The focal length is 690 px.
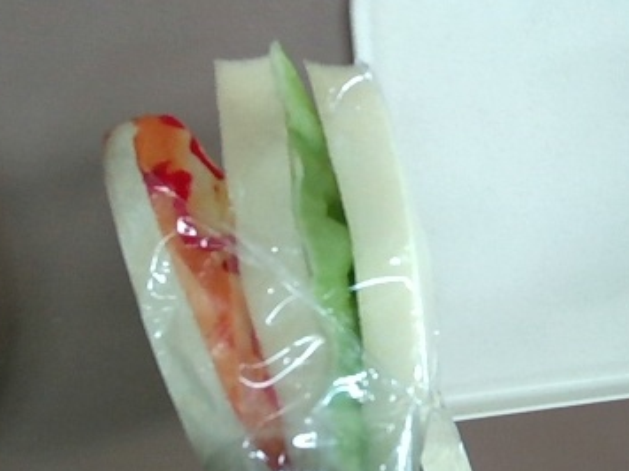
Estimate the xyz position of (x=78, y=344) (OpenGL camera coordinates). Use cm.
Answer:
(-12.7, -6.0, -39.5)

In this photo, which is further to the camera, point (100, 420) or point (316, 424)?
point (100, 420)

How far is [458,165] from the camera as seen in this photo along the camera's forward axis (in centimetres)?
35.8

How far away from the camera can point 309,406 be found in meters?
0.117

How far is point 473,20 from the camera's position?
0.336 meters

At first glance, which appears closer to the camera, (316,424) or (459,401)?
(316,424)

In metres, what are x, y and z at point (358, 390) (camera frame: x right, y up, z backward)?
(0.008, -0.026, -0.117)

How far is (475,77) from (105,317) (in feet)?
0.776

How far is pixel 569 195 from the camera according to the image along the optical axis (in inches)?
14.34

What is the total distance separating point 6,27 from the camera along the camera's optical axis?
345mm

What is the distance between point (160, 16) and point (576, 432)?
0.339 m

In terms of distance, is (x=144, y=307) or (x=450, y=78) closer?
(x=144, y=307)

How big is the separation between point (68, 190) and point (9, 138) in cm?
3.6

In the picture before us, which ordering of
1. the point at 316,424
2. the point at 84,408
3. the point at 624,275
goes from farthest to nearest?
the point at 84,408, the point at 624,275, the point at 316,424

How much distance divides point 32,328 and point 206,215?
0.982 feet

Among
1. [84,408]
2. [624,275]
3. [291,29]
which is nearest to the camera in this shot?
[291,29]

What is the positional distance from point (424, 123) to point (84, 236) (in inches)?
7.35

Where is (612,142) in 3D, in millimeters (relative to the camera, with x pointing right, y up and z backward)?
(161, 51, -355)

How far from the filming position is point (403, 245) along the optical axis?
12.2 cm

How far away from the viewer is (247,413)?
0.119 metres

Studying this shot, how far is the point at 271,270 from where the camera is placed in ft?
0.404

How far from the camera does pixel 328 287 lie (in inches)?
4.79

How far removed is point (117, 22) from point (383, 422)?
0.931ft
